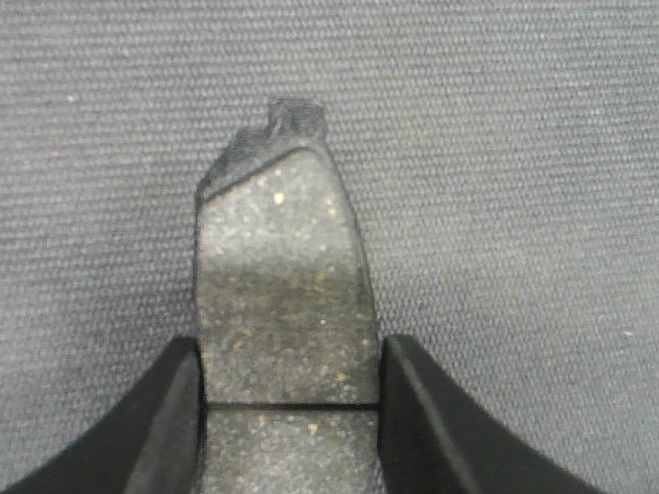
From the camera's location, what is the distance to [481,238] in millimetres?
159

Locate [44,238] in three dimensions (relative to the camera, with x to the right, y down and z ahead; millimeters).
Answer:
(-66, -2, 137)

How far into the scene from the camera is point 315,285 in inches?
4.35

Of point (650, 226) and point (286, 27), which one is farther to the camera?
point (650, 226)

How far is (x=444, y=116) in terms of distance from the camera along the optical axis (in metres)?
0.155

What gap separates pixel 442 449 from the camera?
0.278 ft

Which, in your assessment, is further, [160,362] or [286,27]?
[286,27]

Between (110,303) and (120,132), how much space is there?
40 millimetres

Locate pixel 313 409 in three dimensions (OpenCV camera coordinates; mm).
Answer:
(-3, 30, 112)

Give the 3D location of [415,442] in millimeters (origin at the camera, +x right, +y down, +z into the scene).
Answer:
(13, 31, 97)

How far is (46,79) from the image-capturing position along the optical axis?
13.5 cm

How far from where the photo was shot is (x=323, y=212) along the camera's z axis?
0.360 ft

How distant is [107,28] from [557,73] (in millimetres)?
113

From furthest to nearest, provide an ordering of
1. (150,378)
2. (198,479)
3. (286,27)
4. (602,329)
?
(602,329), (286,27), (198,479), (150,378)

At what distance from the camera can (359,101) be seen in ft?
0.499

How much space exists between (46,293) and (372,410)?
7.9 cm

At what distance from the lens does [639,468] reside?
0.177 m

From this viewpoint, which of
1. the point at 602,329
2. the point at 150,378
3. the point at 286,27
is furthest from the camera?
the point at 602,329

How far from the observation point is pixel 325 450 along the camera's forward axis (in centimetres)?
11.2

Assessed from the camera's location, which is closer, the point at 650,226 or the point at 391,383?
the point at 391,383

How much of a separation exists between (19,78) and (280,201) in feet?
0.242

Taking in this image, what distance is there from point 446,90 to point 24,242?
109mm
